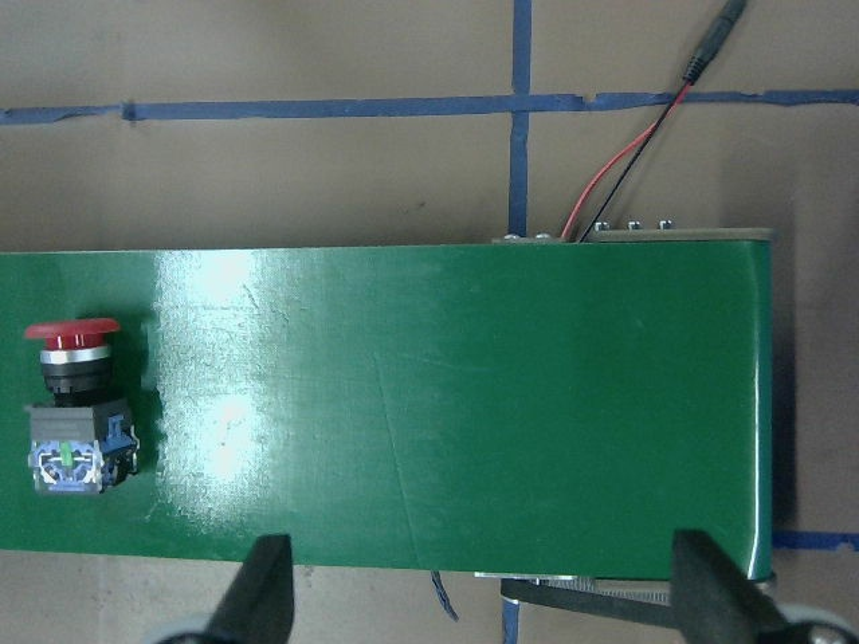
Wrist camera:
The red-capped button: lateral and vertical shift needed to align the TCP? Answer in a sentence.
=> I'd say 18.1 centimeters left and 3.7 centimeters up.
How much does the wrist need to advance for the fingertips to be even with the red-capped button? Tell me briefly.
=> 13.4 centimeters in the pointing direction.
